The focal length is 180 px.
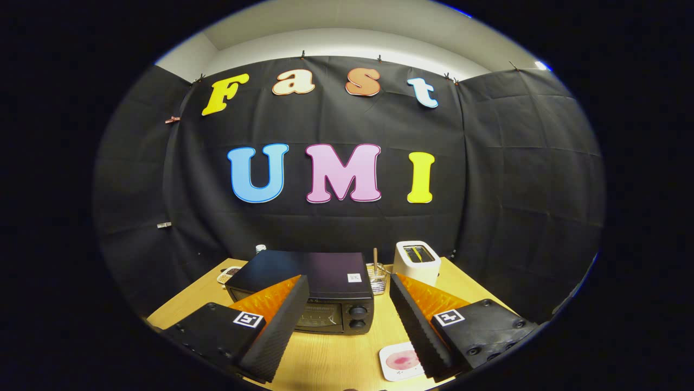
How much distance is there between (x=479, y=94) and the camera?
2.431 feet

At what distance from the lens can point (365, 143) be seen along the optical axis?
0.847 m

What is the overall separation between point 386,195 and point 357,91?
2.259 feet

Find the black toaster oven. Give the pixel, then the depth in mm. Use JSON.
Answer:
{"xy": [312, 287], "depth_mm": 321}

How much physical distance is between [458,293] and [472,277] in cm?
63.6

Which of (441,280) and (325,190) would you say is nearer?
(441,280)

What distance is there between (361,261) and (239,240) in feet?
2.344

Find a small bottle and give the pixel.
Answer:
(260, 248)

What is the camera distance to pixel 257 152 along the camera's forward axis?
77.2 centimetres

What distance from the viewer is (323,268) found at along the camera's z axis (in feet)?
1.346

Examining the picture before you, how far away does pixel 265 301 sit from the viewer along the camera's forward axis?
0.301ft

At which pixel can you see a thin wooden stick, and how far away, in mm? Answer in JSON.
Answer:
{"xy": [375, 259], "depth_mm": 657}

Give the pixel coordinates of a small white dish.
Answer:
[229,275]

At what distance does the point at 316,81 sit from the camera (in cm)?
76.6

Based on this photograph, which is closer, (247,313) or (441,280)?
(247,313)

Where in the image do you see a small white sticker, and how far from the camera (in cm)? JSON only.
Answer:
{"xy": [354, 277], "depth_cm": 36.2}

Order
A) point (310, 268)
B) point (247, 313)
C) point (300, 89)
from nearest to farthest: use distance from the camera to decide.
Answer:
point (247, 313)
point (310, 268)
point (300, 89)

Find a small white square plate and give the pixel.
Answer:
(386, 371)

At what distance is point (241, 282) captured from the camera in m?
0.310

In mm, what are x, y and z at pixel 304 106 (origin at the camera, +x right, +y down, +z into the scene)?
(-247, -577, 779)

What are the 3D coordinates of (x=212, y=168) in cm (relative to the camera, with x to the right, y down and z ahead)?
(-75.6, -21.2, 73.4)

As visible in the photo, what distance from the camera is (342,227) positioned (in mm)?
870

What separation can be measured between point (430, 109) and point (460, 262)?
1.158 m
